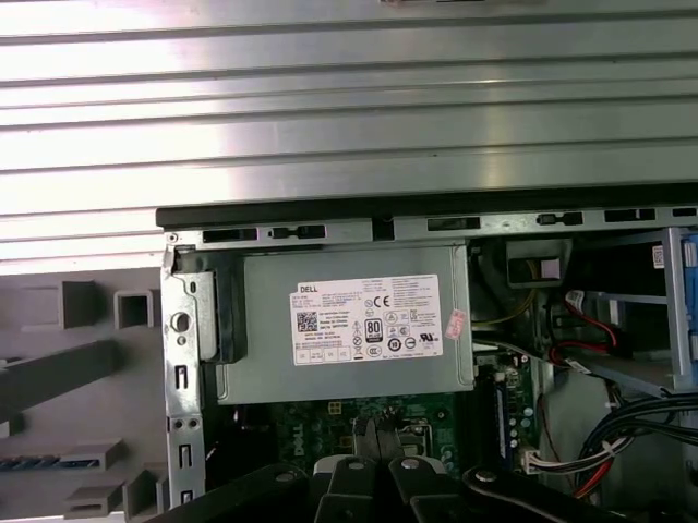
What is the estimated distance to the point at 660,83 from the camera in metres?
0.393

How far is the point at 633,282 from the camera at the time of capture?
26.1 cm

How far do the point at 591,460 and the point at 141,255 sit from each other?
39.7cm

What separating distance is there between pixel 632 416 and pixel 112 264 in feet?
1.422

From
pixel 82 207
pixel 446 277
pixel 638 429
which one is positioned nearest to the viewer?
pixel 446 277

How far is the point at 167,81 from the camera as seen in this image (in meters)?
0.384

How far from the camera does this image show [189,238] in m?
0.213

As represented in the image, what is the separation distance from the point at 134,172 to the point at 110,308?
0.399 feet

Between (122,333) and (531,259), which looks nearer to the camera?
(531,259)

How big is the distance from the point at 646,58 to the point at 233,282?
1.396 ft

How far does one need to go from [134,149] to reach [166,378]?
0.256 m

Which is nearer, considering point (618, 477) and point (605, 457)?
point (605, 457)

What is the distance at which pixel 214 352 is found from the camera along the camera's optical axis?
211 millimetres

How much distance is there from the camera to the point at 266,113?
38.4cm

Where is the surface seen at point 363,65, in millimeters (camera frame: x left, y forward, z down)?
(-15, 387, -181)

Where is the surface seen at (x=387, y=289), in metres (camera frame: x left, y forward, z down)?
(-0.021, 0.224, 0.011)

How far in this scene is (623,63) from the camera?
0.392 m

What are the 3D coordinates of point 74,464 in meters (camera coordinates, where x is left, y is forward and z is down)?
(0.221, 0.347, 0.160)

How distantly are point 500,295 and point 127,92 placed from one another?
377mm

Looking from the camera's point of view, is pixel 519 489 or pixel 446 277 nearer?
pixel 519 489

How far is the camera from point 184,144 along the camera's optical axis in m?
0.382

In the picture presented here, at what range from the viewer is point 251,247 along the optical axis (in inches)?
8.46

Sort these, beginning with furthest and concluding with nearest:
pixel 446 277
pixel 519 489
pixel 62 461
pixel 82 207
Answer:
pixel 82 207
pixel 62 461
pixel 446 277
pixel 519 489
